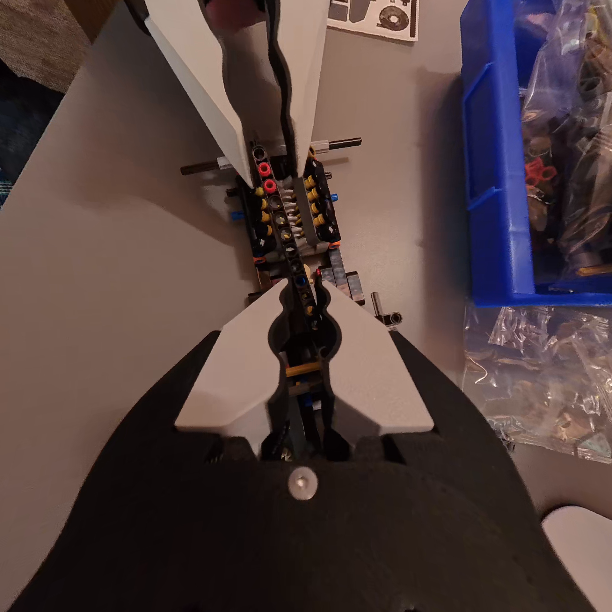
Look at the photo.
(1) I want to know how far point [491, 357] is from the camera.
Solution: 17.6 cm.
(2) hey which is further back, point [499, 223] or point [179, 566]
Solution: Point [499, 223].
(3) Tell me the distance between the camera and point [148, 18].
Solution: 9.3 cm.
(4) Checking: how far is point [300, 150] from my camera right now?
Solution: 12.5 cm.
